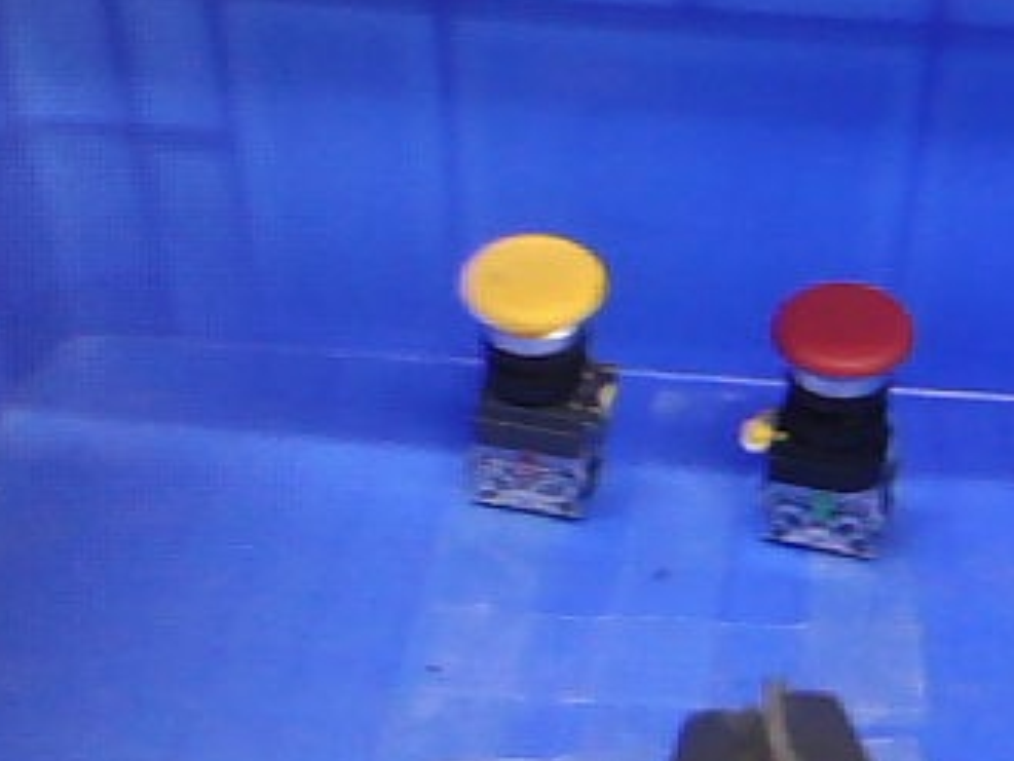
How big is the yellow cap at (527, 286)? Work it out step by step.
Real size ~ 3.8 cm
Endpoints: (460, 286), (605, 286)
Apparent size = 605 - 460 = 145 px
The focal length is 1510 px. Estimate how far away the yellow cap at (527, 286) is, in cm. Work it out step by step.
Depth = focal length * real size / apparent size = 1510 * 3.8 / 145 = 39.6 cm
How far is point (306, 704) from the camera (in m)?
0.379
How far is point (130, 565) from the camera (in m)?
0.416
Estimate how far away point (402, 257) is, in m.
0.475
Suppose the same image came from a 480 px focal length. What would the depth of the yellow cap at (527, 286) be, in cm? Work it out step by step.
Depth = focal length * real size / apparent size = 480 * 3.8 / 145 = 12.6 cm
